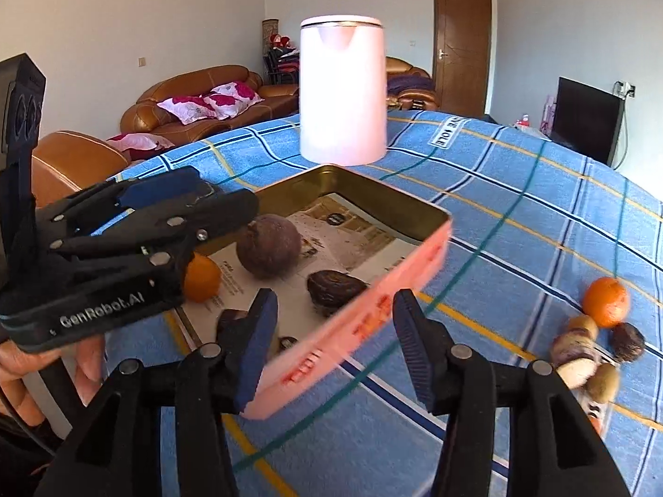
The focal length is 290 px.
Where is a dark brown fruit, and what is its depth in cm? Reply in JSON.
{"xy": [268, 246], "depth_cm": 19.5}
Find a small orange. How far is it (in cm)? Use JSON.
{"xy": [204, 273], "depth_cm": 19.0}
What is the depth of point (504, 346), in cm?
15.5
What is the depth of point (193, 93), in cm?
232.7
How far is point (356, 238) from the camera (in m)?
0.260
